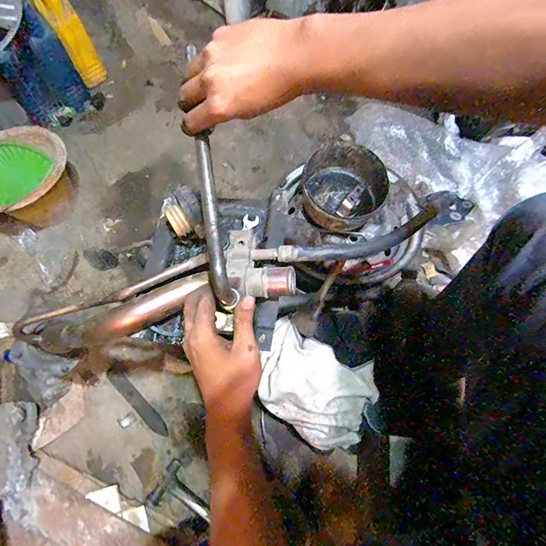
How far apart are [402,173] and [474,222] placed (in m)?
0.23

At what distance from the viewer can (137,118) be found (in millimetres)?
1080

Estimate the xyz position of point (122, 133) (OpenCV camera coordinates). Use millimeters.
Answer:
(-474, -440, 1064)

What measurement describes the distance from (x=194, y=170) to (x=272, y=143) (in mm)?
255

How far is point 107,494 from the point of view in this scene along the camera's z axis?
64.3cm

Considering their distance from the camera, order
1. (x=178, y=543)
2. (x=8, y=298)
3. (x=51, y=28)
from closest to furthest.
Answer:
(x=178, y=543) → (x=8, y=298) → (x=51, y=28)

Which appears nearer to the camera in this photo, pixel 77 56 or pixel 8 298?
pixel 8 298

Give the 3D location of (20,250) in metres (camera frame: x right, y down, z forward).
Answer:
(-0.660, -0.060, 0.869)

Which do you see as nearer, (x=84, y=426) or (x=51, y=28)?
(x=84, y=426)

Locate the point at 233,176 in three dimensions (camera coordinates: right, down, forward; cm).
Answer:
(-12.7, -30.5, 107.3)

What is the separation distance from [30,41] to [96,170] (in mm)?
392

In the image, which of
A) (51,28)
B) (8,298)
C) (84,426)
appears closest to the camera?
(84,426)

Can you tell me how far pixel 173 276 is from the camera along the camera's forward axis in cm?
42.3

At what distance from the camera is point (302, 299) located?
2.499ft

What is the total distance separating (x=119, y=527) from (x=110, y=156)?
967mm

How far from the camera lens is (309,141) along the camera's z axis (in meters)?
1.04

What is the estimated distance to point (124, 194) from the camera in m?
0.94

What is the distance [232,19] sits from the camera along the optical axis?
1252 millimetres

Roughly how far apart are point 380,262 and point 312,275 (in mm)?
150

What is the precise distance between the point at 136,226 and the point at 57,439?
538 millimetres

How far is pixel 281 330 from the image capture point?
743mm

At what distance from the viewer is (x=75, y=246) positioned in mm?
870
